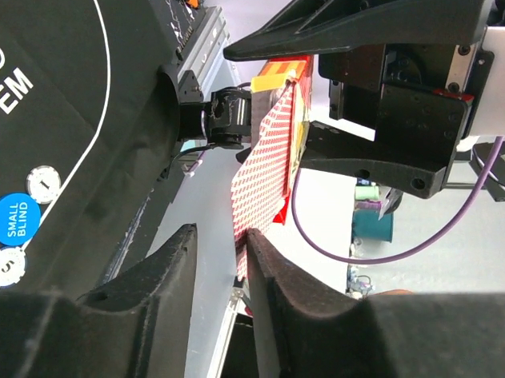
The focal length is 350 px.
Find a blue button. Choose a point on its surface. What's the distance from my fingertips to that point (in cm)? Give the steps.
Where the fingertips would meet: pixel (219, 230), depth ≈ 14.9 cm
Blue button: pixel (15, 210), depth ≈ 32.5 cm
Ahead = object depth - fingertip depth = 32.5 - 14.9 = 17.6 cm
Right of the fingertips ≈ -19.6 cm
Down from the fingertips ≈ 0.2 cm
Distance = √(ahead² + right² + down²) = √(17.6² + (-19.6)² + 0.2²) = 26.3 cm
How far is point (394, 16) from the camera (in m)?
0.17
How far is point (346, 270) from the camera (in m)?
2.51
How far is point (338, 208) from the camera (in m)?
2.32
